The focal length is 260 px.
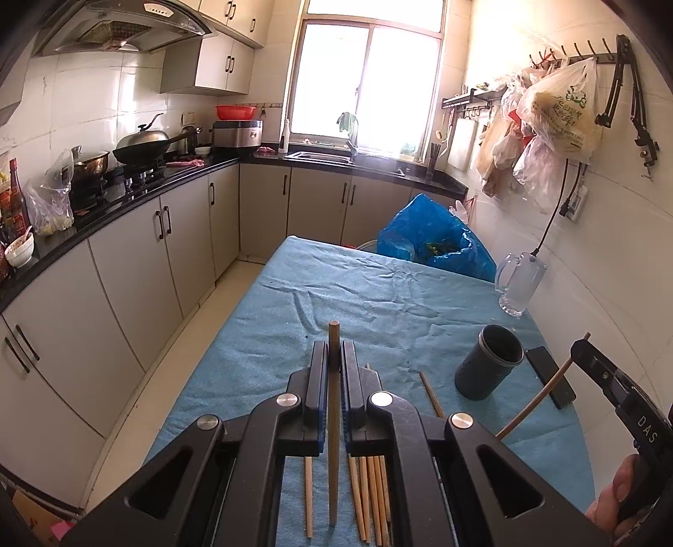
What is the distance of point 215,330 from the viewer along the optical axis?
1.29 m

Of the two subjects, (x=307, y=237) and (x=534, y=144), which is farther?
(x=307, y=237)

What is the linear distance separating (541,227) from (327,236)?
126.6cm

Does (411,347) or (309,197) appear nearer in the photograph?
(411,347)

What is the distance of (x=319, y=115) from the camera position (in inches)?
71.15

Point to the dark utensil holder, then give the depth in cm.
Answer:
(488, 364), 30.2 cm

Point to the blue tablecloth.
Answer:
[357,295]

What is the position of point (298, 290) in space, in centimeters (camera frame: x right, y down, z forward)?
(-7.1, 1.7, 50.3)

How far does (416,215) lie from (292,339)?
664 millimetres

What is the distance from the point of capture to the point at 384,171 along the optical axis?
1463 mm

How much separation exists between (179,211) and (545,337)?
1498mm

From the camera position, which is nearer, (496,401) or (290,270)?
(496,401)

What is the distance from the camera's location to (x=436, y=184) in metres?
1.49

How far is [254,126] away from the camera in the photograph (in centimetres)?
136.1

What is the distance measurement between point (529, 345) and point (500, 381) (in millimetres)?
248

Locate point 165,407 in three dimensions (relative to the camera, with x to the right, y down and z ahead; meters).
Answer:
(-0.728, 0.544, 0.840)

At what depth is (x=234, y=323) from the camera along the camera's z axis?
15.79 inches

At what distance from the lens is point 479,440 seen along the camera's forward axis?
0.05m

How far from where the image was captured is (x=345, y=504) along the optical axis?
203mm

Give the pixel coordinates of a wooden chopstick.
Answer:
(333,421)
